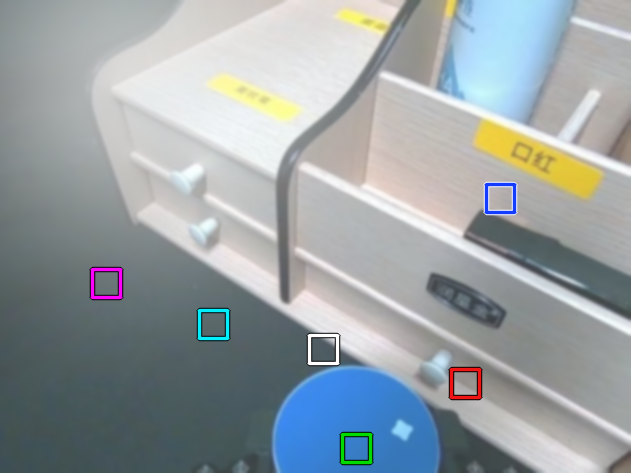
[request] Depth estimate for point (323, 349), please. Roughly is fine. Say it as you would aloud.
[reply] two hundred forty-seven millimetres
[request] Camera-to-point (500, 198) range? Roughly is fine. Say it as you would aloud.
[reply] two hundred eighteen millimetres
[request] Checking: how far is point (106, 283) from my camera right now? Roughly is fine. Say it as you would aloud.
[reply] two hundred seventy-two millimetres
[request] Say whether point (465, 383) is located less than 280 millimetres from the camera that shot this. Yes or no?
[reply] yes
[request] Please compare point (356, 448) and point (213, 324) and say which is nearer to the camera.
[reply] point (356, 448)
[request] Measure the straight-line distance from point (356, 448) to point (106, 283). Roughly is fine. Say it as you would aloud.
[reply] one hundred seventy-nine millimetres
